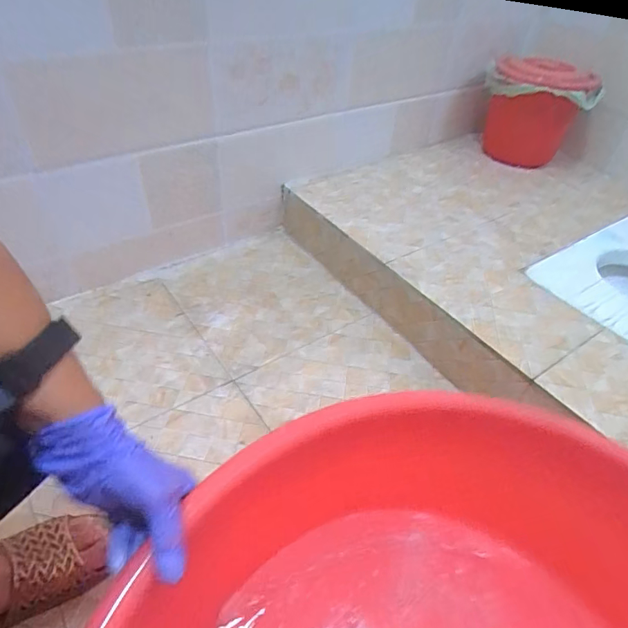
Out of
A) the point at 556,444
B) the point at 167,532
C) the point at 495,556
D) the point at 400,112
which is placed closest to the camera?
the point at 167,532

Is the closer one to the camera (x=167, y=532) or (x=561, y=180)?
(x=167, y=532)

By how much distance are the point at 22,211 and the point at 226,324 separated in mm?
343

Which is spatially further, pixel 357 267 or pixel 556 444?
pixel 357 267

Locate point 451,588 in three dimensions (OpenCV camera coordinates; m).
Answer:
(0.152, 0.302, 0.495)

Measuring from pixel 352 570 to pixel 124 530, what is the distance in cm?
26.6

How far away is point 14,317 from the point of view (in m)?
0.295

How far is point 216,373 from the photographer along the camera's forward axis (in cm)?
71.0

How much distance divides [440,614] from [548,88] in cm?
97.1

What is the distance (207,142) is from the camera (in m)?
0.776

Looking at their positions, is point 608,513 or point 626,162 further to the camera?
point 626,162

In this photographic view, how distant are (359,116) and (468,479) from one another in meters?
0.752

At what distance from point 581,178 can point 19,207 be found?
111.6 centimetres

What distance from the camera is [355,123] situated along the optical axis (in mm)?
962

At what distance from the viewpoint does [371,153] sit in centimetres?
107.9

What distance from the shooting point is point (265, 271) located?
895 mm

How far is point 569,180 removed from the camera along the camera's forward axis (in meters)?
1.029

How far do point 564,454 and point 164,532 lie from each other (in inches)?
15.41

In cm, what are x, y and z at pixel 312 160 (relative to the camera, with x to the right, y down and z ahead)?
(-0.2, -31.7, 93.2)

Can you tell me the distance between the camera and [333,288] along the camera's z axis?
87.2 centimetres

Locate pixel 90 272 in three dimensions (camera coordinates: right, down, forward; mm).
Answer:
(-377, -71, 762)

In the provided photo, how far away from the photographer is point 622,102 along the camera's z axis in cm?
95.1

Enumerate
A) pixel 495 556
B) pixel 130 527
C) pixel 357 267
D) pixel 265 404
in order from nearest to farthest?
pixel 130 527 < pixel 495 556 < pixel 265 404 < pixel 357 267
